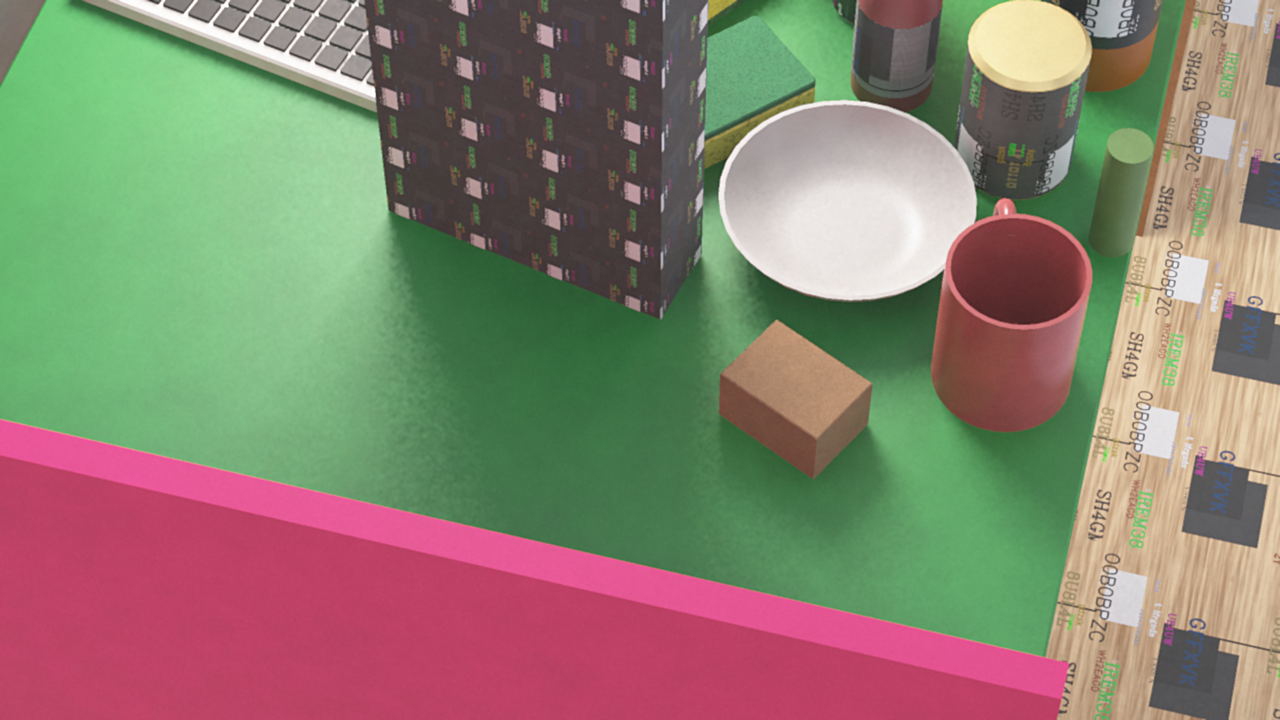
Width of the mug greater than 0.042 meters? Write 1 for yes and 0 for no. 1
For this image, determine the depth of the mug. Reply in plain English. Roughly 1.7 meters from the viewpoint.
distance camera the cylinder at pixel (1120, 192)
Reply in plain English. Roughly 1.7 meters from the viewpoint.
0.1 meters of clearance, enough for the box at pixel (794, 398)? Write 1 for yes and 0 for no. 1
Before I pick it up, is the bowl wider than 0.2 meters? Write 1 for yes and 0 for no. 0
